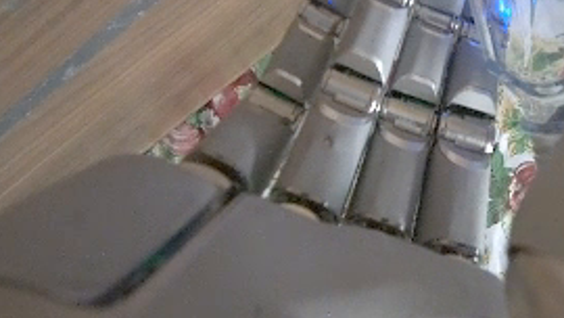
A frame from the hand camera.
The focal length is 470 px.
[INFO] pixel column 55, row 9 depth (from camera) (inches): 10
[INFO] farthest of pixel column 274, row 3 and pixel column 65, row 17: pixel column 274, row 3
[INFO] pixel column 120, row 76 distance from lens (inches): 15
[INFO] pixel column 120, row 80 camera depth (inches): 15
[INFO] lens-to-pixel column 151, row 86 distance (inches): 17
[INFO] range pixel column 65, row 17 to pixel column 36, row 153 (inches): 7
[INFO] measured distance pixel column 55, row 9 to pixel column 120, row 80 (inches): 5
